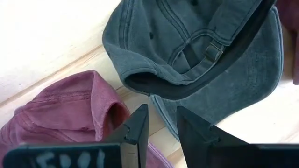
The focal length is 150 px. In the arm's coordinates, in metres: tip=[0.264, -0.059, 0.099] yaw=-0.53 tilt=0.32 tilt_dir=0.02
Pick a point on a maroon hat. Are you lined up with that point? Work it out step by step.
Maroon hat: pixel (61, 112)
Going straight down, the gripper lands at: (152, 100)
Offset right in the picture ≈ -0.091 m
Offset up in the picture ≈ -0.021 m
Picture right, in the arm's axes = (cos(yaw), sin(yaw)) = (cos(-0.53), sin(-0.53)) = (0.863, -0.506)
Picture up, in the arm's axes = (-sin(yaw), cos(yaw)) = (0.506, 0.863)
Move = offset right × picture right + offset up × picture up = -0.091 × (0.863, -0.506) + (-0.021) × (0.506, 0.863) = (-0.089, 0.028) m
New position = tip + move = (0.264, -0.059) + (-0.089, 0.028) = (0.175, -0.031) m
Distance to move = √((-0.089)² + 0.028²) = 0.093 m
Lined up (within 0.02 m)? 0.093 ≥ 0.02, so no
